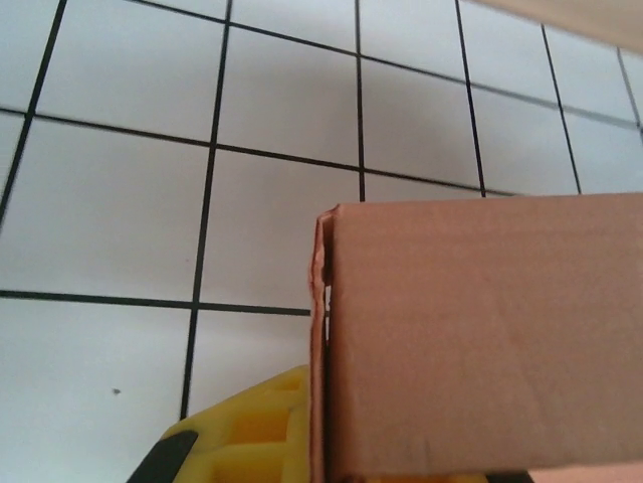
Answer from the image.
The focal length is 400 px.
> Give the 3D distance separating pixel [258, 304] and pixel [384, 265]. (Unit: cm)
17.3 cm
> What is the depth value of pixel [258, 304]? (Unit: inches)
8.9 in
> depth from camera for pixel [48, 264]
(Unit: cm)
20.0 cm
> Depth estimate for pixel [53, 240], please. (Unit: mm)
204 mm
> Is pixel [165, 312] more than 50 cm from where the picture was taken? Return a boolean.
false
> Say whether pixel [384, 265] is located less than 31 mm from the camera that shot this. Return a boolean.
false
